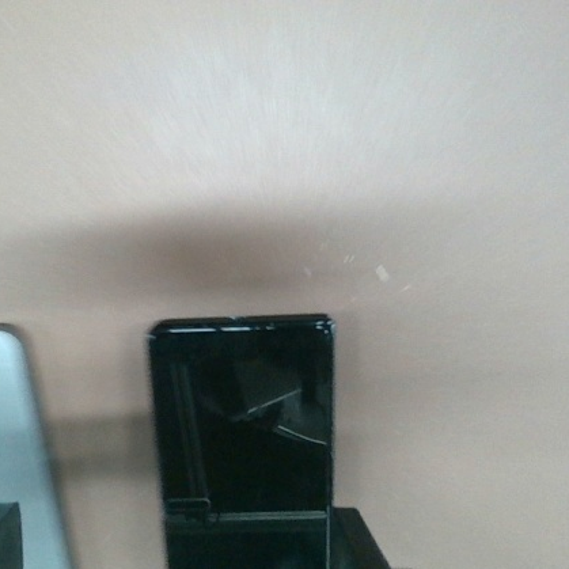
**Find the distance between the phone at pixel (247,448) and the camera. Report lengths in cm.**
19.7

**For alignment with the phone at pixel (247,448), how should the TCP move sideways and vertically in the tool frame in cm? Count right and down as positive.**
[2.3, -1.0]

